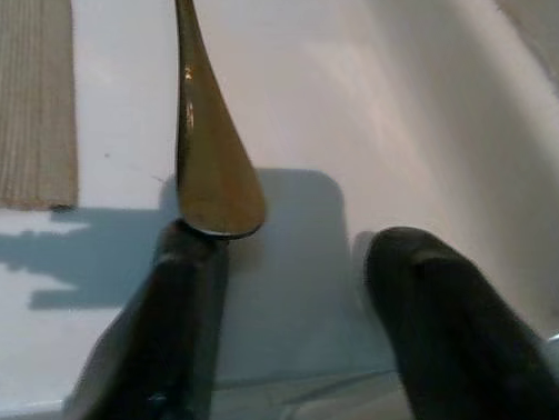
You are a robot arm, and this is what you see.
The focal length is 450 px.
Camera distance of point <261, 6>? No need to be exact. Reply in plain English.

About 6 inches from the camera.

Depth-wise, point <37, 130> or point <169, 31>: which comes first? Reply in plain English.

That's point <37, 130>.

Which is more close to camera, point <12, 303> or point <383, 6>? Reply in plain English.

Going with point <12, 303>.

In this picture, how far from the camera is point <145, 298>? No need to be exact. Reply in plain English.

The camera is 3 inches from point <145, 298>.

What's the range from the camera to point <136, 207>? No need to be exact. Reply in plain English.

Looks like 4 inches.

